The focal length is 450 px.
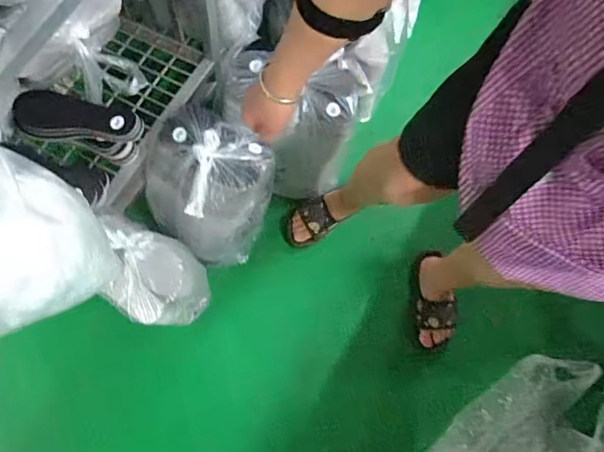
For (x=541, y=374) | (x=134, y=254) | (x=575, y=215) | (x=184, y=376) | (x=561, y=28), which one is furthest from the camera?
(x=184, y=376)

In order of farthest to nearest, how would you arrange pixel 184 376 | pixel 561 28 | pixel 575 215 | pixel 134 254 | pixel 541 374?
pixel 184 376
pixel 541 374
pixel 134 254
pixel 575 215
pixel 561 28

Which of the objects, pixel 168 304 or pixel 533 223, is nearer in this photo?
pixel 533 223

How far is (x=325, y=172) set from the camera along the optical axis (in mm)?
1080

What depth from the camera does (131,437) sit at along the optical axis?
3.964ft

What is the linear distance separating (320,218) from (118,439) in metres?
0.847

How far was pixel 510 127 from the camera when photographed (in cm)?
49.7

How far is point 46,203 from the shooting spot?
0.497 m

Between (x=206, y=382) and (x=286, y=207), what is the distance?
68.6 cm

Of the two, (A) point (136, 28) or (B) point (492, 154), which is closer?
(B) point (492, 154)

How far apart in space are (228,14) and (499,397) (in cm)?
94.1

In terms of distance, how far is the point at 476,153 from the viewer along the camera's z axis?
0.529 m

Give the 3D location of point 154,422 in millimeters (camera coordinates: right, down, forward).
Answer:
(-440, 582, 1261)

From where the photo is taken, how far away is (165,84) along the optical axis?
0.949m

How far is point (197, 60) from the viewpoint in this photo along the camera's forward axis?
97.0 cm

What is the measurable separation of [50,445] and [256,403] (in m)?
0.596

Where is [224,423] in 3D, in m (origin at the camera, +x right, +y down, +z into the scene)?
(-0.240, 0.608, 1.327)

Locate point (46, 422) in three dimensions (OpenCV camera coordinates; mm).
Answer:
(-691, 529, 1117)

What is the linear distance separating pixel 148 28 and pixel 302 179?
1.539 ft

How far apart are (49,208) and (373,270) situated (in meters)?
0.794

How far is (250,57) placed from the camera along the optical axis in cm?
93.7

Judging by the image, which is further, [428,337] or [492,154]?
[428,337]

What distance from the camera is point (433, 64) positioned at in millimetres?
1126
